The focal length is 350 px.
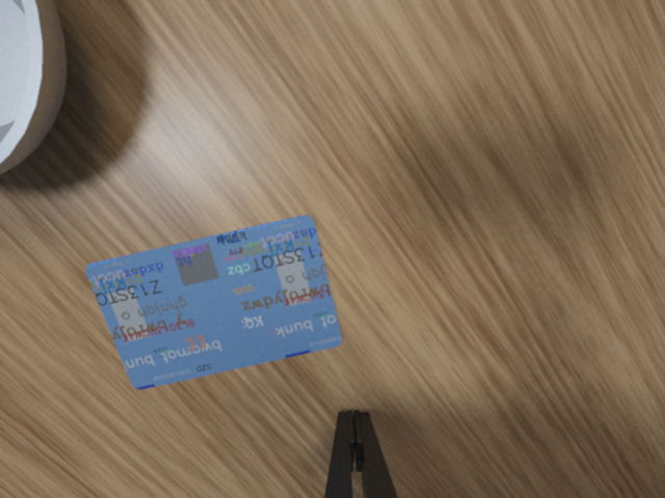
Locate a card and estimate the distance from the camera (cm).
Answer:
(218, 302), 13.5 cm

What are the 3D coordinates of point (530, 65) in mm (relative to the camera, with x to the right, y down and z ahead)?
(67, -62, 119)

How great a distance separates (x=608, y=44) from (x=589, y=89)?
15 mm

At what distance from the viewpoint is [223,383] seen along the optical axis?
0.144 meters

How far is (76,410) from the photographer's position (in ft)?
0.474

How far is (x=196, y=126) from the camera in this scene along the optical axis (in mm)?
120

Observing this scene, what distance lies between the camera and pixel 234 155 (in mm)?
123

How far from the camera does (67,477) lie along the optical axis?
15.2cm

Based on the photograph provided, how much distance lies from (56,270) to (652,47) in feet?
0.730

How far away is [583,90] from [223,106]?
0.123m

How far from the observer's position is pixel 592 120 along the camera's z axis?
12.4 centimetres

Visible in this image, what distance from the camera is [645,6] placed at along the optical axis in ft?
0.381

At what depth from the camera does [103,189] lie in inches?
4.89

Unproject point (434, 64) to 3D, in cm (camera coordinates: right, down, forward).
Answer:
(3.4, -6.1, 11.8)
